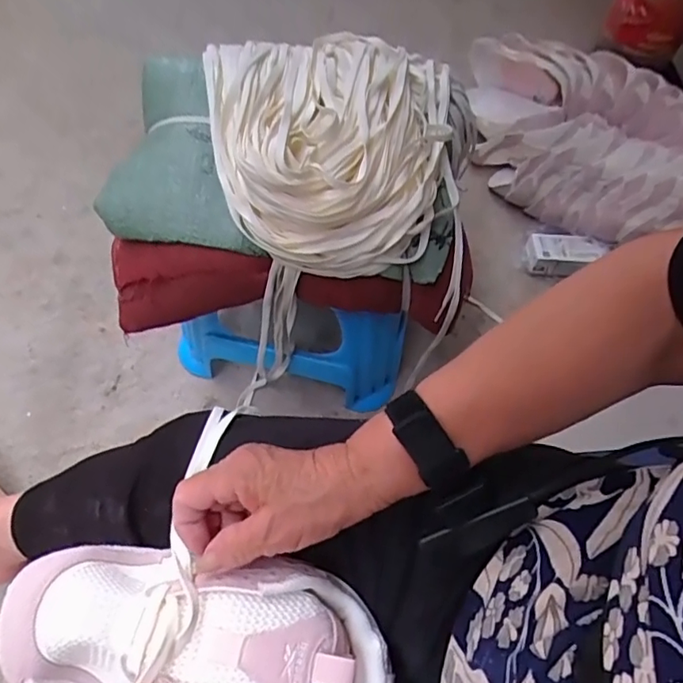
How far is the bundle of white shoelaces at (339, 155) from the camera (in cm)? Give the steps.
Edge pixels: (212, 143), (474, 143)
Physical size ≈ 26.0 cm
Apparent size = 474 - 212 = 262 px
Focal length ≈ 560 px
Depth = focal length × physical size / apparent size = 560 × 26.0 / 262 = 55.6 cm
